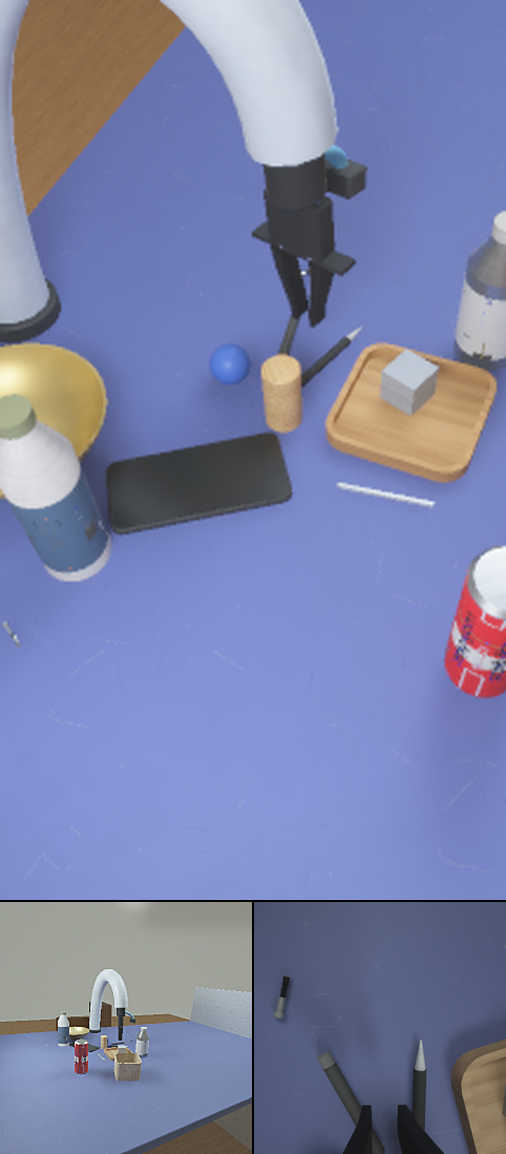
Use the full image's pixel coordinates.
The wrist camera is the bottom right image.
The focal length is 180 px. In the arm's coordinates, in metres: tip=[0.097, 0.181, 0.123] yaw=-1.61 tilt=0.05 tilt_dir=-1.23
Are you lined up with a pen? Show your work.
Pen: at (347, 1096)
Where the gripper would land: (378, 1093)
Error right in the picture ≈ -0.023 m
Error up in the picture ≈ 0.004 m
Picture right, in the arm's axes = (cos(yaw), sin(yaw)) = (cos(-1.61), sin(-1.61)) = (-0.039, -0.999)
Picture up, in the arm's axes = (-sin(yaw), cos(yaw)) = (0.999, -0.039)
Move = error right × picture right + error up × picture up = -0.023 × (-0.039, -0.999) + 0.004 × (0.999, -0.039) = (0.005, 0.023) m
Goal = tip + move = (0.097, 0.181) + (0.005, 0.023) = (0.102, 0.204) m
Distance to move = √(0.005² + 0.023²) = 0.024 m
Lined up (within 0.02 m)? 0.024 ≥ 0.02, so no
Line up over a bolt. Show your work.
Bolt: at (282, 999)
Where the gripper would land: (378, 1093)
Error right in the picture ≈ -0.068 m
Error up in the picture ≈ 0.074 m
Picture right, in the arm's axes = (cos(yaw), sin(yaw)) = (cos(-1.61), sin(-1.61)) = (-0.039, -0.999)
Picture up, in the arm's axes = (-sin(yaw), cos(yaw)) = (0.999, -0.039)
Move = error right × picture right + error up × picture up = -0.068 × (-0.039, -0.999) + 0.074 × (0.999, -0.039) = (0.077, 0.065) m
Goal = tip + move = (0.097, 0.181) + (0.077, 0.065) = (0.174, 0.246) m
Distance to move = √(0.077² + 0.065²) = 0.101 m
Lined up already (within 0.02 m)? 0.101 ≥ 0.02, so no
